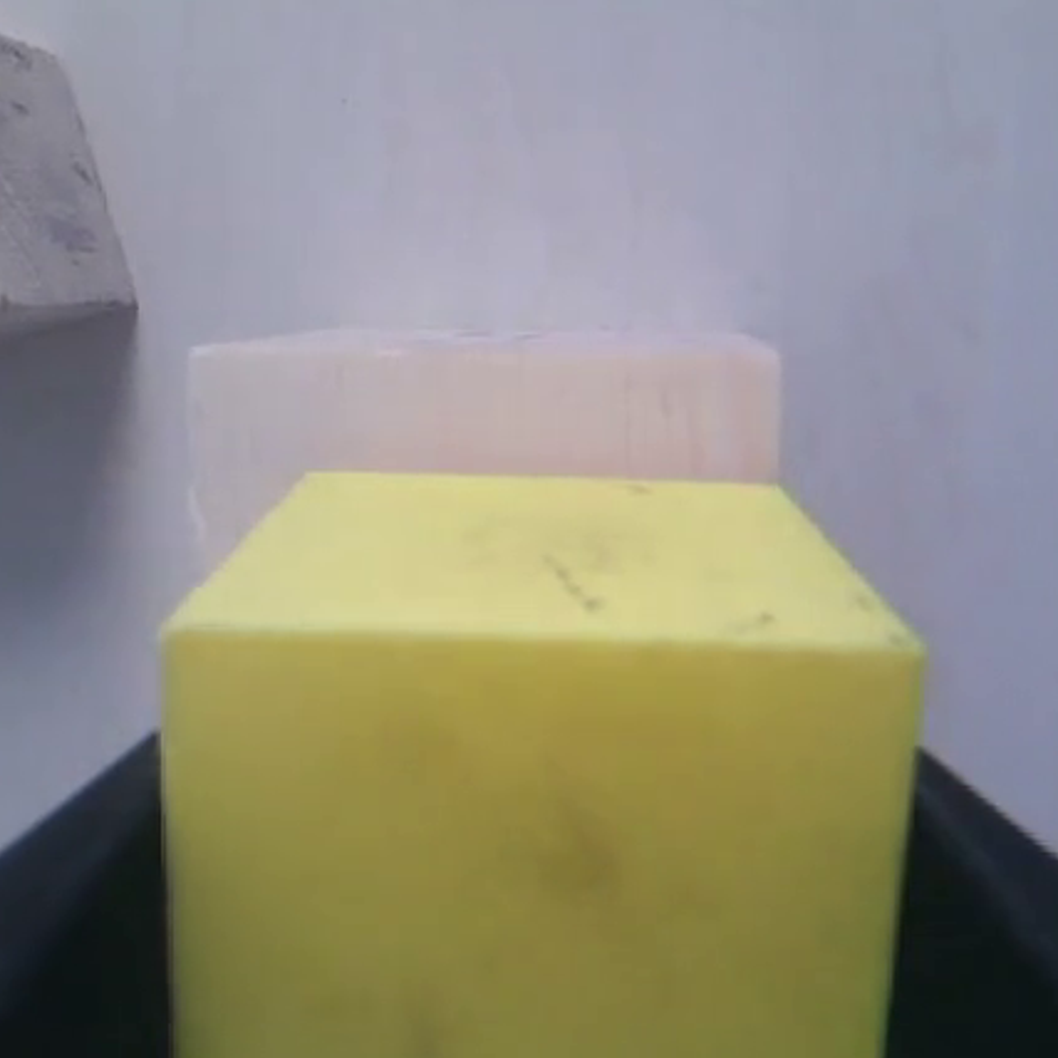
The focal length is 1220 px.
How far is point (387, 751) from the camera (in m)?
0.09
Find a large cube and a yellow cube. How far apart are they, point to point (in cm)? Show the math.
Large cube: pixel (484, 412), depth ~ 15.7 cm
Yellow cube: pixel (538, 823), depth ~ 8.9 cm
Difference in the image plane ~ 3.5 cm
Depth difference = 15.7 - 8.9 = 6.8 cm
Total distance = sqrt(difference in the image plane**2 + depth difference**2) = sqrt(3.5**2 + 6.8**2) = 7.6 cm
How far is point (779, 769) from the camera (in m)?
0.09
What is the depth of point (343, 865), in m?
0.09
